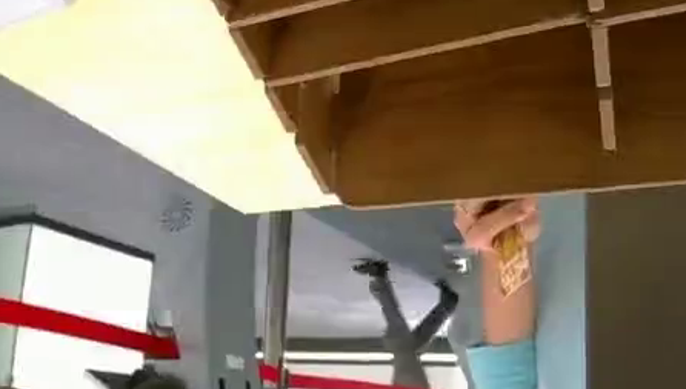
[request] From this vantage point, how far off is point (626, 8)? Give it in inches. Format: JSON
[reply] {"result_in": 7.8}
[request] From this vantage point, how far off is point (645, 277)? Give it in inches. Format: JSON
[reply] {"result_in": 12.8}
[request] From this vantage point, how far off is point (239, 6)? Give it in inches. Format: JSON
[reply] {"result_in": 8.6}
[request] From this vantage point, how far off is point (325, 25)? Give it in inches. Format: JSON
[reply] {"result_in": 9.2}
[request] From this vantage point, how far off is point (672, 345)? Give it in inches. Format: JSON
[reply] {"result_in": 11.9}
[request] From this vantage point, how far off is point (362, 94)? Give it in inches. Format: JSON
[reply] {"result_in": 11.2}
